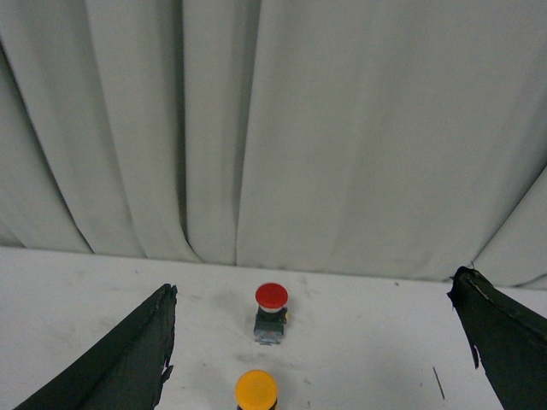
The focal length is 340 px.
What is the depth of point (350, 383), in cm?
39.1
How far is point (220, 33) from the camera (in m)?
0.311
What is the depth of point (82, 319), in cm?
43.9
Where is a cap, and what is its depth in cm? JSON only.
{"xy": [257, 386], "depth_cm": 30.4}
